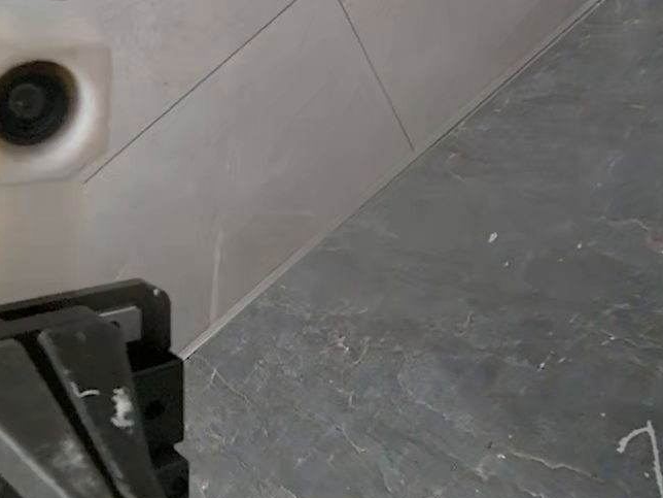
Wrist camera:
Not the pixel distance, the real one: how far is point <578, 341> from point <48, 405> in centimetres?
Approximately 42.7 centimeters.

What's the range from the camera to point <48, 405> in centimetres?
Approximately 14.0 centimeters.

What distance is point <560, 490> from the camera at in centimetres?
Approximately 43.8 centimeters.

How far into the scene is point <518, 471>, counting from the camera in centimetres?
Approximately 45.7 centimeters.

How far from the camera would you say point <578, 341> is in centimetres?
Approximately 50.4 centimeters.

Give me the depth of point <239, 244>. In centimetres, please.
Approximately 77.1 centimeters.

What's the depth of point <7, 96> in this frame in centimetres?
Approximately 13.4 centimeters.

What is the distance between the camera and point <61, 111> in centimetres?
Approximately 14.2 centimeters.

